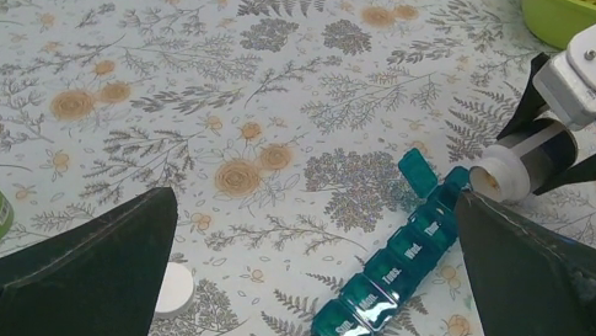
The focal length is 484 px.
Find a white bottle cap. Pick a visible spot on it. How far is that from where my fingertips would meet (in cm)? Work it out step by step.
Where the fingertips would meet: at (316, 202), depth ≈ 14.9 cm
White bottle cap: at (175, 289), depth ≈ 35.4 cm
Ahead = object depth - fingertip depth = 35.4 - 14.9 = 20.5 cm
Right of the fingertips ≈ -10.6 cm
Down from the fingertips ≈ 8.9 cm
Total distance = √(ahead² + right² + down²) = √(20.5² + (-10.6)² + 8.9²) = 24.7 cm
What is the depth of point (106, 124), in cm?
45.3
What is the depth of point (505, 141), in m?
0.392
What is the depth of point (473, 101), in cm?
52.3
